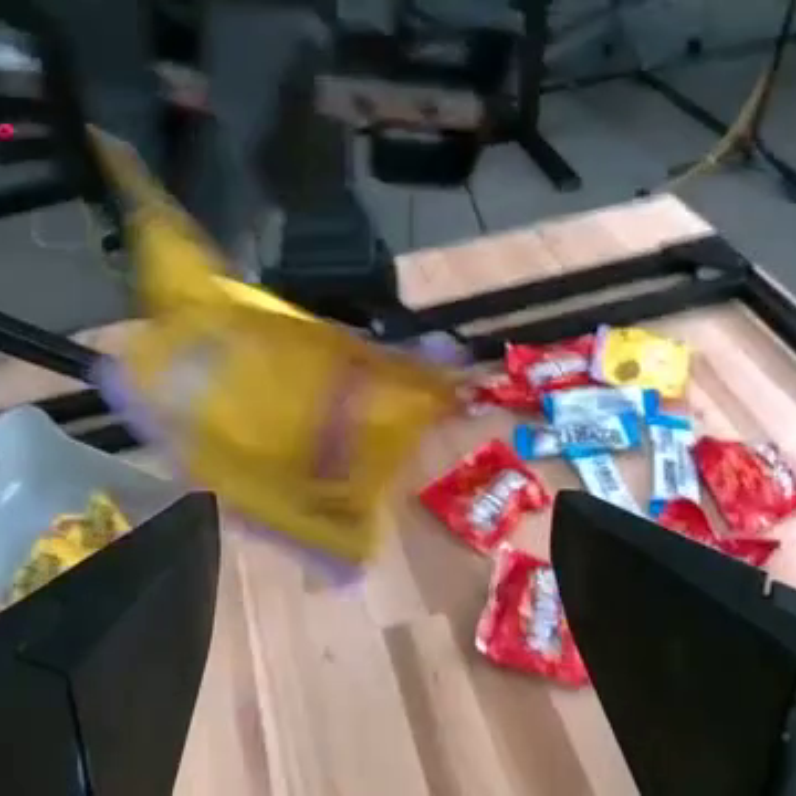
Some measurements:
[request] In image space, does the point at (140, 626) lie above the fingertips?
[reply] No.
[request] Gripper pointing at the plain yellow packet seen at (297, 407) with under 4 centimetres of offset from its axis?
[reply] Yes
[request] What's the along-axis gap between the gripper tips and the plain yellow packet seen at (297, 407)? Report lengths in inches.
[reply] Roughly 0.6 inches ahead of the tips.
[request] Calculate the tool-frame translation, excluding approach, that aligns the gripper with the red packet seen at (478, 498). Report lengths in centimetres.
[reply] Move 10.0 centimetres to the right and 20.2 centimetres down.
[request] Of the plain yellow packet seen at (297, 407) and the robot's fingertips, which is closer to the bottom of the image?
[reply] The robot's fingertips are nearer the bottom of the image than the plain yellow packet seen at (297, 407).
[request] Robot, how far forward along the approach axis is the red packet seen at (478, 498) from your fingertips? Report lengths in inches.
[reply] Looks like 14.8 inches.
